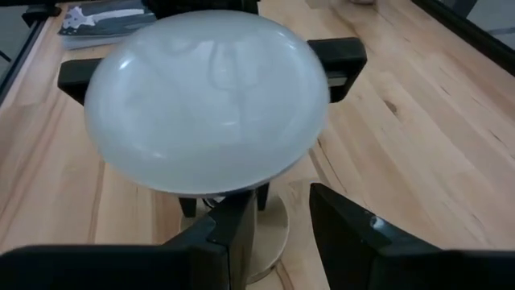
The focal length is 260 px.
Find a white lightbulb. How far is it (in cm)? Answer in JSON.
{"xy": [206, 104], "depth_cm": 8.9}
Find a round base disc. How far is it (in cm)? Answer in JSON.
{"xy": [272, 222], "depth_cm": 22.4}
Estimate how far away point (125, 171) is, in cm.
8.7
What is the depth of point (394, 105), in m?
0.346
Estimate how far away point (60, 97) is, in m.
0.344
